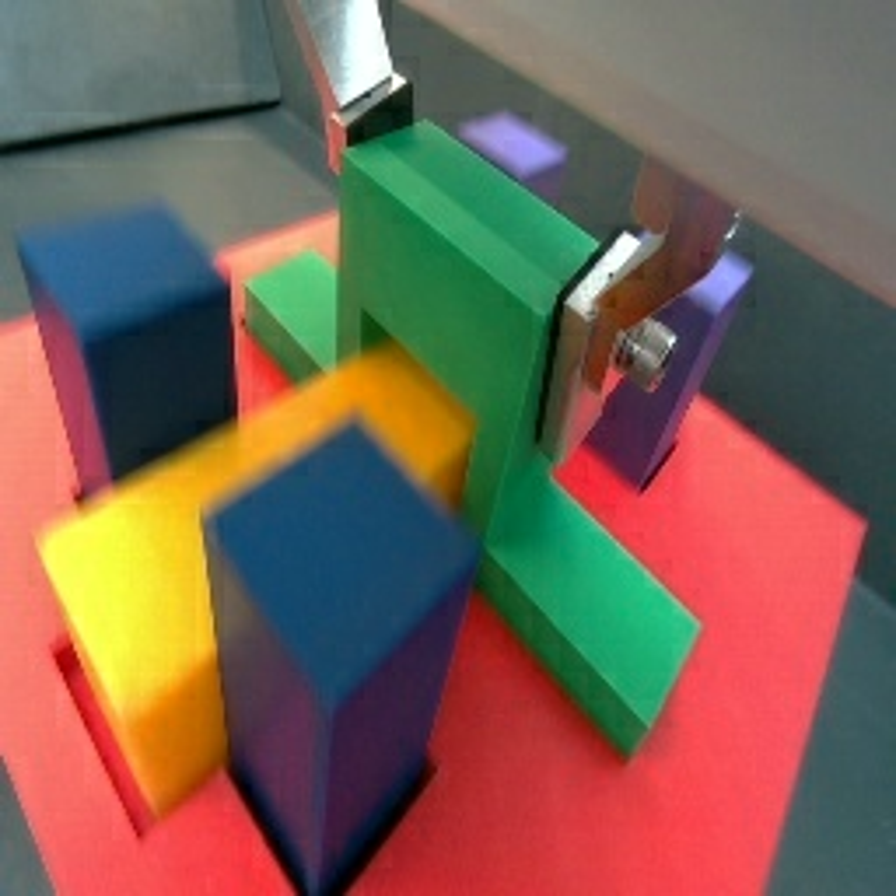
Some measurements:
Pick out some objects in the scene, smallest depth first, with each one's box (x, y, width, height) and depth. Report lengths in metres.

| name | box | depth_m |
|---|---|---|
| blue block | [203, 424, 273, 468] | 0.076 |
| yellow block | [38, 346, 434, 470] | 0.102 |
| blue block | [18, 206, 216, 288] | 0.102 |
| red board | [0, 318, 864, 578] | 0.121 |
| purple block | [588, 252, 164, 234] | 0.177 |
| red board | [217, 214, 123, 196] | 0.178 |
| purple block | [458, 112, 109, 91] | 0.187 |

